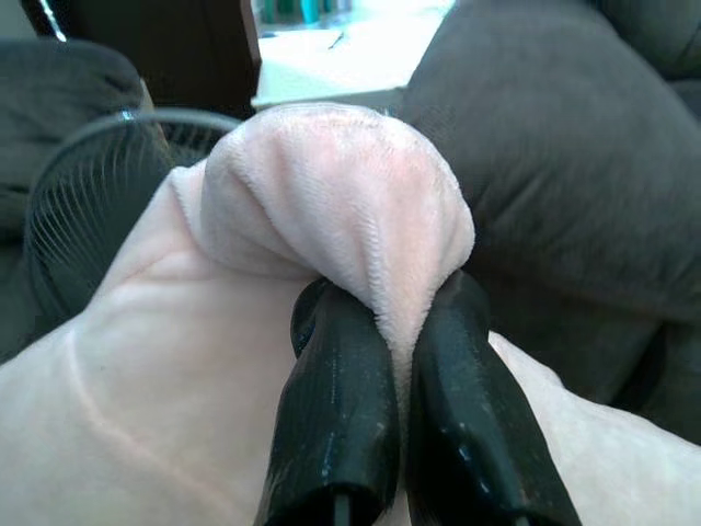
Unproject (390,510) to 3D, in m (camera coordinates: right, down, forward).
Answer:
(0.005, 0.034, 0.061)

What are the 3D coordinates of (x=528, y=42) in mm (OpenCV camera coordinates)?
(143, -181, 369)

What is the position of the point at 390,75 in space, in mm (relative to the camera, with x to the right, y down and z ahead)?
(75, -404, 972)

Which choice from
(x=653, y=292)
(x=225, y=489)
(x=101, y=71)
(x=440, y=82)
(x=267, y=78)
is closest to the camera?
(x=225, y=489)

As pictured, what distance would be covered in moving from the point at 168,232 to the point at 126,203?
11.22 inches

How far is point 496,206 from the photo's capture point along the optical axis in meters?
0.276

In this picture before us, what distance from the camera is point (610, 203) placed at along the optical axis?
0.870 ft

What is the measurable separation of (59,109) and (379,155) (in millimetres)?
514

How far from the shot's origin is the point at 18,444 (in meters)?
0.123

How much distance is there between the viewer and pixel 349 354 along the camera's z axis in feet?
0.200

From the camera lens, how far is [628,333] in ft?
1.145

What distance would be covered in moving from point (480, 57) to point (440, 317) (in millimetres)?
344

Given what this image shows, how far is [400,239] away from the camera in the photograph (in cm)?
7.0

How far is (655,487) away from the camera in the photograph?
0.142 meters

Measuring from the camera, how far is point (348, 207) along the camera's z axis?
0.071m

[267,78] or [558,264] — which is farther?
[267,78]

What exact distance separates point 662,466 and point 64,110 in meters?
0.561

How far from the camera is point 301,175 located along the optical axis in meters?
0.075

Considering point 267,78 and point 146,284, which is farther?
point 267,78

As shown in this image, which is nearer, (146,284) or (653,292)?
(146,284)

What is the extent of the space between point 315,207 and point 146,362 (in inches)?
3.21

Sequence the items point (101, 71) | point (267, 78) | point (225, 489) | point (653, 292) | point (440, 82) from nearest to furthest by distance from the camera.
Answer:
1. point (225, 489)
2. point (653, 292)
3. point (440, 82)
4. point (101, 71)
5. point (267, 78)

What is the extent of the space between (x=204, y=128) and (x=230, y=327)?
248mm
